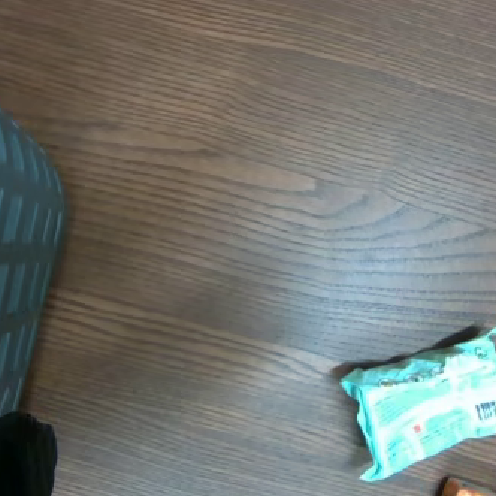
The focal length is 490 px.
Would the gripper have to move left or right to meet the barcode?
Right
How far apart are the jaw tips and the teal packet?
~26.7 cm
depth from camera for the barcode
~34.3 cm
